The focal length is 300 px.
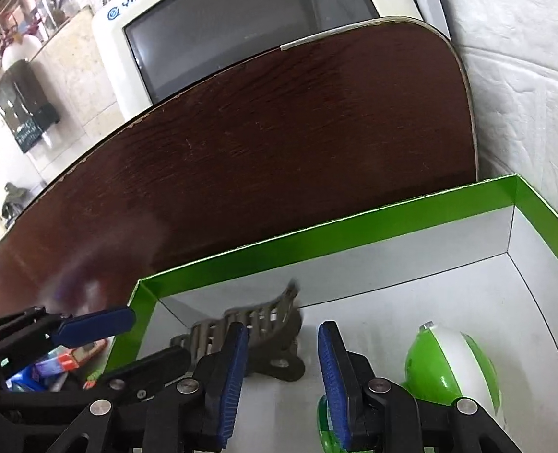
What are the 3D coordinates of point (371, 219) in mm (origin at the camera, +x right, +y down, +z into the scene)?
(51, -4, 158)

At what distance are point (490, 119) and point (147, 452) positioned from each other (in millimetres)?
224

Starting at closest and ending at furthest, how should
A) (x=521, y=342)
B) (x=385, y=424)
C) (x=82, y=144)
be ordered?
(x=385, y=424)
(x=521, y=342)
(x=82, y=144)

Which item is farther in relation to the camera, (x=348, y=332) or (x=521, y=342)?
(x=348, y=332)

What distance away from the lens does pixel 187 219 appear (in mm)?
178

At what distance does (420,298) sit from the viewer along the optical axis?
0.172m

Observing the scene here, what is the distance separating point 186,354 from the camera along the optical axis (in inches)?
5.11

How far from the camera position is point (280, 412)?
150mm

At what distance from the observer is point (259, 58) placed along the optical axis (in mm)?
124

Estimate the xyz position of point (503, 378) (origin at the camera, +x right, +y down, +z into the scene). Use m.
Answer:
(0.122, 0.079, 0.109)

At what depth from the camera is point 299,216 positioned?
17.2 cm

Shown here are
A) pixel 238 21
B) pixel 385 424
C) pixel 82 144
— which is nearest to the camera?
pixel 385 424

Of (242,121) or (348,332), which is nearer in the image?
(242,121)

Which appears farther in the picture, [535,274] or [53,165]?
[53,165]

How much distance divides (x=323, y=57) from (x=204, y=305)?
0.178 metres

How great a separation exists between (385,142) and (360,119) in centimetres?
1.8

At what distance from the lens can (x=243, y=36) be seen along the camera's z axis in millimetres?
155

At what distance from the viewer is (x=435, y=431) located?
0.181 ft

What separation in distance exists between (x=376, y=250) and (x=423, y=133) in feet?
0.243

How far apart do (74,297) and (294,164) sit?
0.253 m

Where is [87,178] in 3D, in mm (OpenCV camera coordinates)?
(-126, -35, 164)

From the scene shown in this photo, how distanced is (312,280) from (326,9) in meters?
0.173

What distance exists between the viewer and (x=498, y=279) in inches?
6.05
